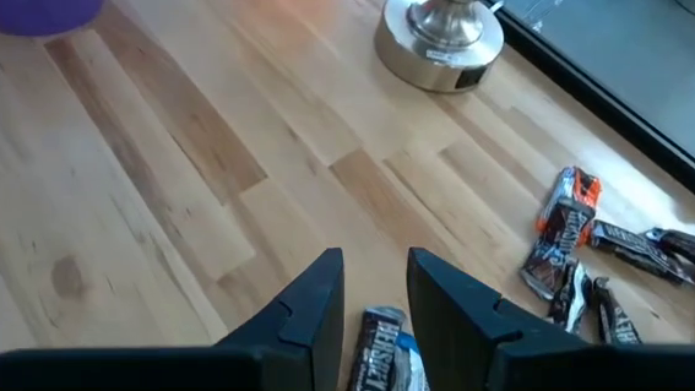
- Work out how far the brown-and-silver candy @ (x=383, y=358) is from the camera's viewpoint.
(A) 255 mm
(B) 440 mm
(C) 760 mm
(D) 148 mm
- (A) 255 mm
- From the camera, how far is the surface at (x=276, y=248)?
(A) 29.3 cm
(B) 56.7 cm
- (A) 29.3 cm
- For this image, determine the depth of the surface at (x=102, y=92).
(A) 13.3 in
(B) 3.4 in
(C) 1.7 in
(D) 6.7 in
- (A) 13.3 in
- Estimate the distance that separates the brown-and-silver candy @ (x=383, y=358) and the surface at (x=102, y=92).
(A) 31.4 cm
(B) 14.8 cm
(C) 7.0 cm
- (A) 31.4 cm
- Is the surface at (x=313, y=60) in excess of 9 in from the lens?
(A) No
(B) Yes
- (B) Yes
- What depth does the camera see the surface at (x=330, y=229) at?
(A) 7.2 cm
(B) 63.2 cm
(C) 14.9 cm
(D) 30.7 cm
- (D) 30.7 cm
